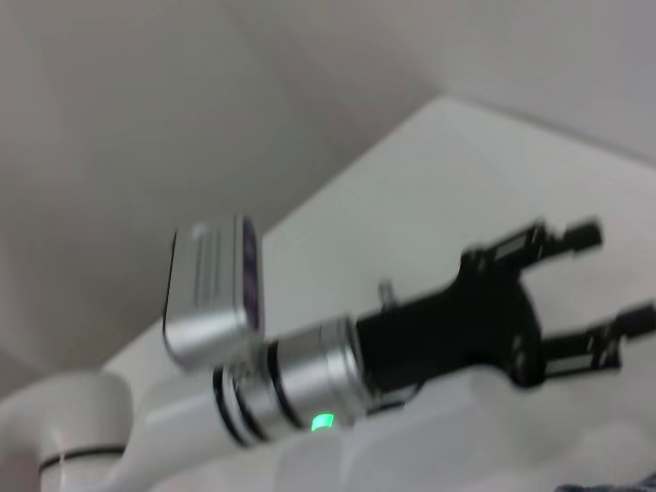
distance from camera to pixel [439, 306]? roughly 309 millimeters
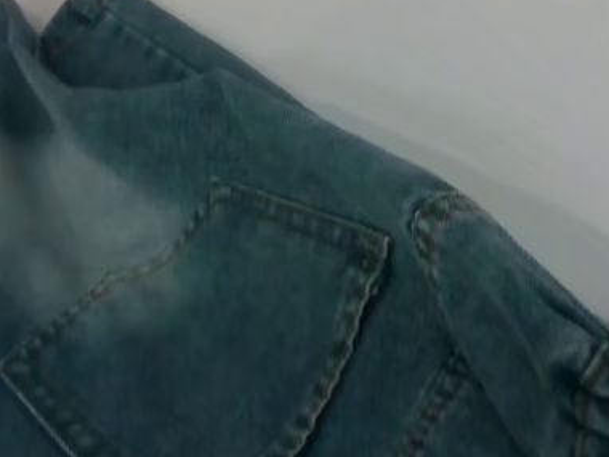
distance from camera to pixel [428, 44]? roughly 396 millimeters
